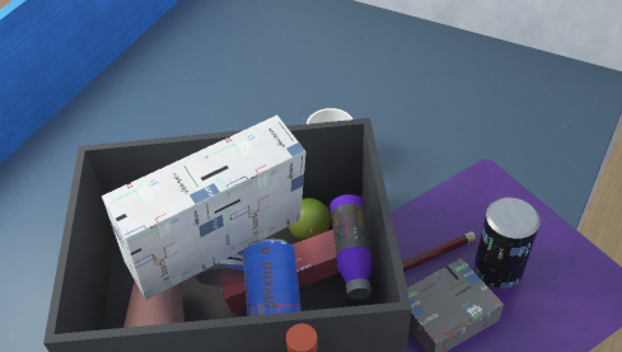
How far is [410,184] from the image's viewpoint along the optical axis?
1.10m

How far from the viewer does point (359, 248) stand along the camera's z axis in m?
0.89

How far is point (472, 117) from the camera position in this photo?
119.6 cm

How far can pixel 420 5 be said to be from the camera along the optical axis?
1.37 meters

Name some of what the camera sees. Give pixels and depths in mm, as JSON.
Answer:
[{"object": "can", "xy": [506, 242], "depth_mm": 891}, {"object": "box", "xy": [207, 205], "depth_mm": 758}]

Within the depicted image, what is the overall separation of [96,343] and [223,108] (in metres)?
0.57

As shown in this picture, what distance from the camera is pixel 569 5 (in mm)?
1219

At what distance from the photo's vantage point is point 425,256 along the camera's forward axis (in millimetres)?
996

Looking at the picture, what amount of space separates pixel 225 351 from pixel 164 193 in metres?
0.20

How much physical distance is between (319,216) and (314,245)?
0.179 feet

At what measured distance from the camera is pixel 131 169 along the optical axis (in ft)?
3.21

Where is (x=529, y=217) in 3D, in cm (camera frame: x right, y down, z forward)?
(27.5, 5.3, 89.7)

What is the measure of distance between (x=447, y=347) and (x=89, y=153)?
0.54 m

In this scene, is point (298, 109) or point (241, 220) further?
point (298, 109)

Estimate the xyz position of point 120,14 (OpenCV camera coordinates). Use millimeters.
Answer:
(-361, -306, 1314)

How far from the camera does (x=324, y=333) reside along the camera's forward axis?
78.4 cm
